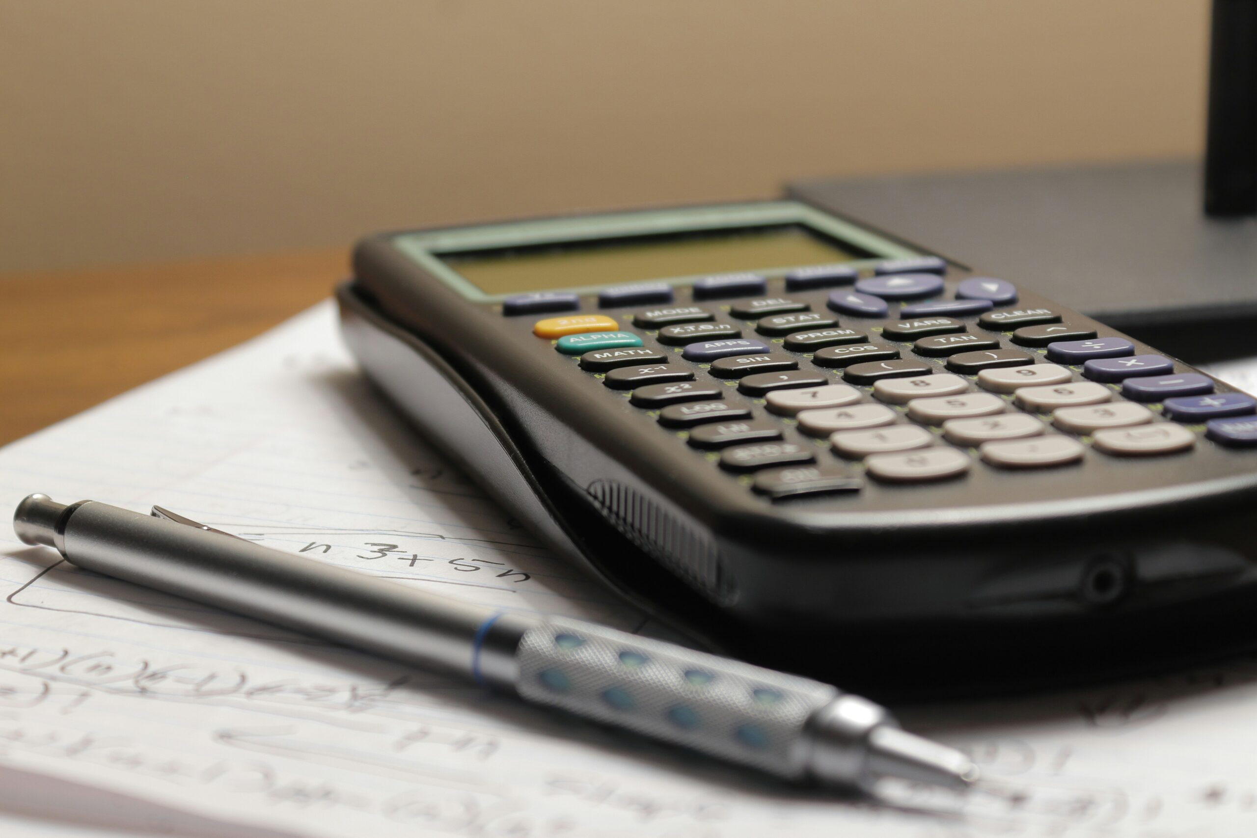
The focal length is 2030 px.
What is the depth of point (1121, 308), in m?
0.354
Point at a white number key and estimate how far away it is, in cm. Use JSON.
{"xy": [1062, 396], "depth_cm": 27.6}
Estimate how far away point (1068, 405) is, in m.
0.274
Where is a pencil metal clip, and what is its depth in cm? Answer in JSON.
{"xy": [187, 522], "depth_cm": 30.3}
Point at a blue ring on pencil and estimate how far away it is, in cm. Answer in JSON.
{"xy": [479, 646], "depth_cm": 25.6}
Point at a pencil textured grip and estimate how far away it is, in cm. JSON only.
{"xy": [671, 693], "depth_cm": 24.1}
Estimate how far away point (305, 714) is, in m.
0.258
